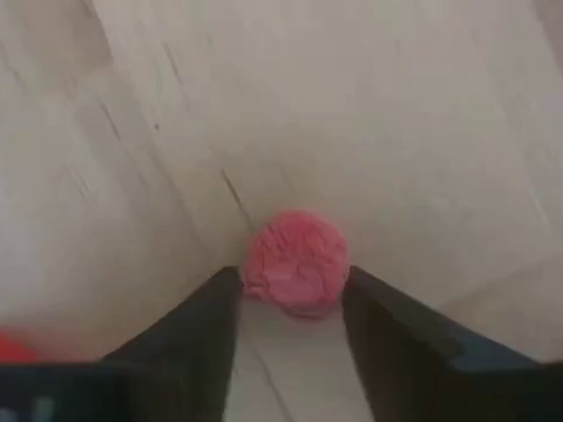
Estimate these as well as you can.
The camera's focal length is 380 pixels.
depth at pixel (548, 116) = 10.8 cm
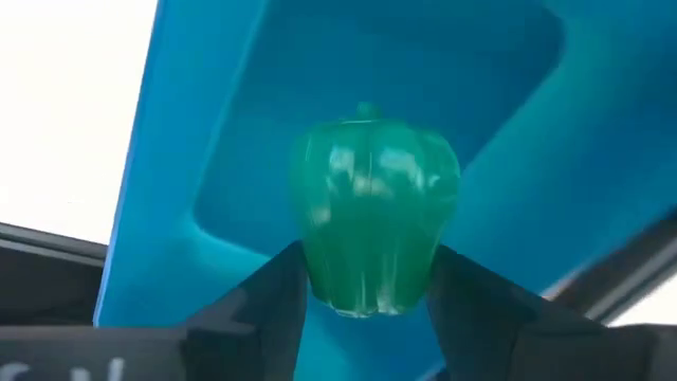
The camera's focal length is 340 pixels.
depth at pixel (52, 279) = 22.7 cm
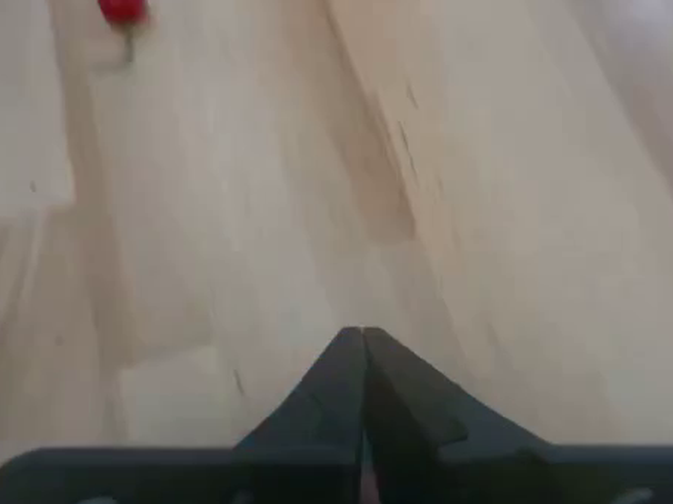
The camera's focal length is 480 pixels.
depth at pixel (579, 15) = 24.1 cm
